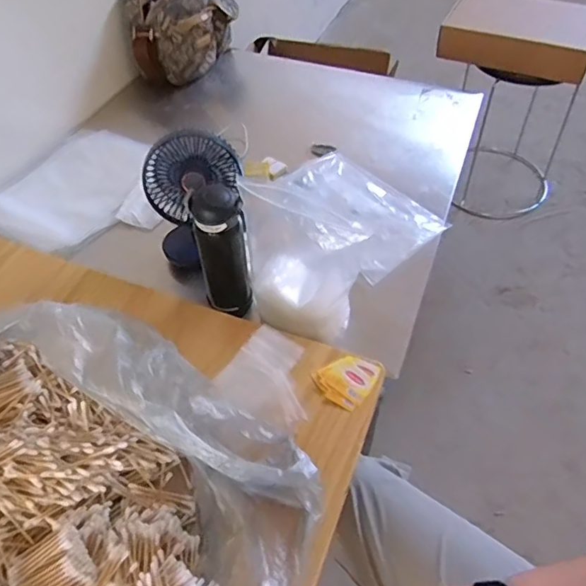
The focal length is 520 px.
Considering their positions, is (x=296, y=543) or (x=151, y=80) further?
(x=151, y=80)

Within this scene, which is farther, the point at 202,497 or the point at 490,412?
the point at 490,412

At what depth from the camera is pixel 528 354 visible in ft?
4.31

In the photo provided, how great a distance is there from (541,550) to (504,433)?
0.24m

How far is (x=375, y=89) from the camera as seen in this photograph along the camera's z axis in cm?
124.0

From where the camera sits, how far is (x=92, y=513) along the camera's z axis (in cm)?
55.3

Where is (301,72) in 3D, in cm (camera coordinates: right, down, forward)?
(2.2, -54.4, 127.2)

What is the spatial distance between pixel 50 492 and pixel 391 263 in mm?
574

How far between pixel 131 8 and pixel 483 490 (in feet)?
4.18

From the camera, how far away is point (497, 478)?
109.6 cm

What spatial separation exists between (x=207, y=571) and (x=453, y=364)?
0.87 meters

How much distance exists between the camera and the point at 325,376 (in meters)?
0.67

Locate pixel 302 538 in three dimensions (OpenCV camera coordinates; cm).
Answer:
(1.0, 25.8, 55.5)

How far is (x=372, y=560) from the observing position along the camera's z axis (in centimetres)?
60.9

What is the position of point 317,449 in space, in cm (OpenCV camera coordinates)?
(2.9, 18.3, 61.4)

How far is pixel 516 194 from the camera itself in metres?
1.74

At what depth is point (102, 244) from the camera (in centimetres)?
89.2

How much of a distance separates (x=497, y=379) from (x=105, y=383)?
1.01 metres

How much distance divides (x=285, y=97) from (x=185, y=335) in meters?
0.82

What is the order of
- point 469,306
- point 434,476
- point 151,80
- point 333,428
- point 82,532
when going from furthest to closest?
point 469,306 > point 151,80 > point 434,476 > point 333,428 > point 82,532

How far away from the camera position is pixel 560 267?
4.895ft

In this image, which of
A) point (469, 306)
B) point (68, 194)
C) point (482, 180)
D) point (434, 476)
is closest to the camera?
point (68, 194)
